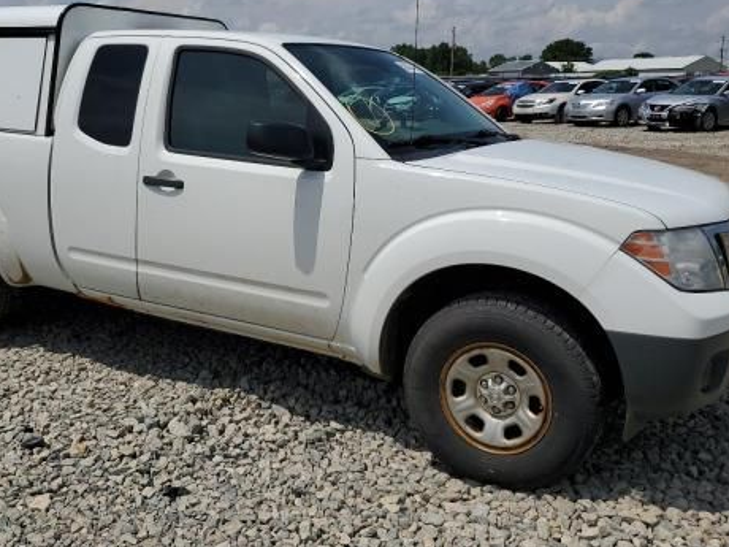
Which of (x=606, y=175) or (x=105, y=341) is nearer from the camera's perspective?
(x=606, y=175)

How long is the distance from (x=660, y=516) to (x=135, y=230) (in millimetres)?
2622

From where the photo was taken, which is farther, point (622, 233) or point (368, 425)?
point (368, 425)

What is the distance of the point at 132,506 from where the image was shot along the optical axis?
10.4 feet

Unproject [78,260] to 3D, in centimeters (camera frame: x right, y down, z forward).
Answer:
(-150, -7, 413)

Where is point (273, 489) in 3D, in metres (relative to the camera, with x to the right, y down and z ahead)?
(-0.38, 0.88, 3.33)

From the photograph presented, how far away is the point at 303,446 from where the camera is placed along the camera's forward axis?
3.69 meters

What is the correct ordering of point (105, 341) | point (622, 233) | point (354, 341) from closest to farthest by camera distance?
point (622, 233), point (354, 341), point (105, 341)

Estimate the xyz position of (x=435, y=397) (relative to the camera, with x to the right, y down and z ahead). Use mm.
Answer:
(289, 509, 3377)

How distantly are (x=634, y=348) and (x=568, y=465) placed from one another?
1.80ft

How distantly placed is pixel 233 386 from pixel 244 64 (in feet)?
5.54

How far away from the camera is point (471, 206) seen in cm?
320

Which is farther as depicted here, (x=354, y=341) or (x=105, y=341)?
(x=105, y=341)

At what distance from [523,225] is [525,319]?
359 millimetres

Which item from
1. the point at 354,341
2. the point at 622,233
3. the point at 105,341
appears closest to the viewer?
the point at 622,233

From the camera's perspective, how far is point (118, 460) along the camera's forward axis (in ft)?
11.5

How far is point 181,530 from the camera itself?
302 centimetres

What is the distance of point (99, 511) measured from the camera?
3.12 m

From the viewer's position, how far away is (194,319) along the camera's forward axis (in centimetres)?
397

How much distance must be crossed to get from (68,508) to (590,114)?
945 inches

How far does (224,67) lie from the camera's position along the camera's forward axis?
376cm

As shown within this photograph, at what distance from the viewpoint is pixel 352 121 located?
3.45 m

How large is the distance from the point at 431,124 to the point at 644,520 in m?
1.93
